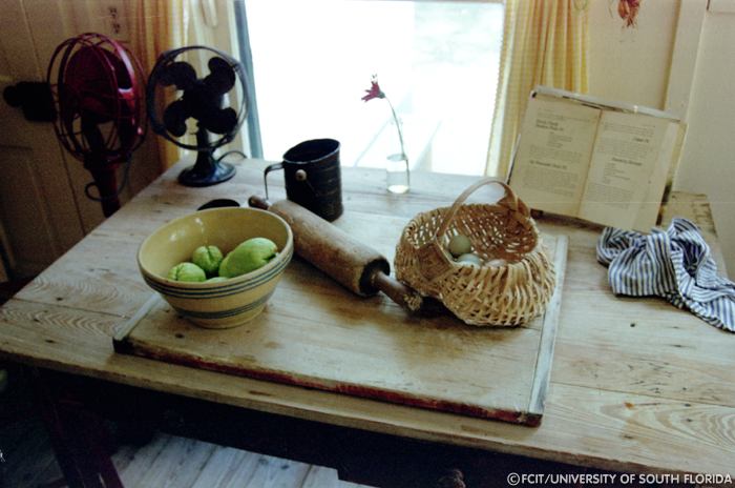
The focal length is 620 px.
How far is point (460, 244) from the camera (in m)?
1.092
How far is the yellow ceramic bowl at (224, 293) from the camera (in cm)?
103.2
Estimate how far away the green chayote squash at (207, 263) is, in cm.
107.6
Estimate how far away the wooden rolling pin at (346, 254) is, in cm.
111.6
